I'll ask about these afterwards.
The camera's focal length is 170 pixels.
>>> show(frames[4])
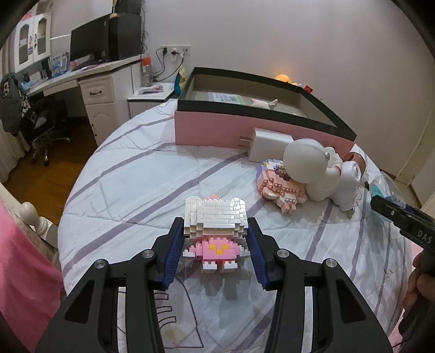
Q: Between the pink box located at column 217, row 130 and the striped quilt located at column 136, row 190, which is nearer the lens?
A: striped quilt
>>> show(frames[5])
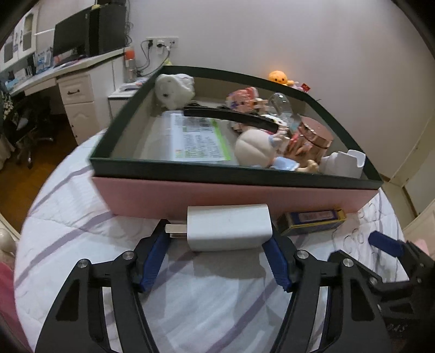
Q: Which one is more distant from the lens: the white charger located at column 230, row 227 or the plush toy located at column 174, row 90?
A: plush toy
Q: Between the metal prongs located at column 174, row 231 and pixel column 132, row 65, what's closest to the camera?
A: metal prongs located at column 174, row 231
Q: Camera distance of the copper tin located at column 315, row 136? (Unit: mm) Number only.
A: 149
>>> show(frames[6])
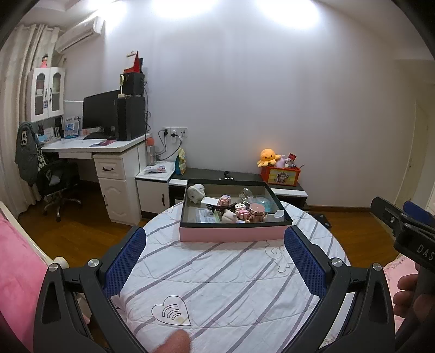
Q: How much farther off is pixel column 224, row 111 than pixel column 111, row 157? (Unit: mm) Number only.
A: 341
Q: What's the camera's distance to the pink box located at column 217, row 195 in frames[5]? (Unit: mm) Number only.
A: 97
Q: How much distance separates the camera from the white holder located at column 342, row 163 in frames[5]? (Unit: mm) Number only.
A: 141
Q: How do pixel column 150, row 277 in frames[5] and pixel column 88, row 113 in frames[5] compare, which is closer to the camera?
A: pixel column 150, row 277 in frames[5]
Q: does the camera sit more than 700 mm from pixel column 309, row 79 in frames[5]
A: Yes
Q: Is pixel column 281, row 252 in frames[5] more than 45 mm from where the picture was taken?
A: Yes
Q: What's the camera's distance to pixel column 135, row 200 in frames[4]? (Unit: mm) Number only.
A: 137
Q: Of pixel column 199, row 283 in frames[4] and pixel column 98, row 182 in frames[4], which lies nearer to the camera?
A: pixel column 199, row 283 in frames[4]
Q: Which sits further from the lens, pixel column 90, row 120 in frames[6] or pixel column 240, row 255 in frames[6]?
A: pixel column 90, row 120 in frames[6]
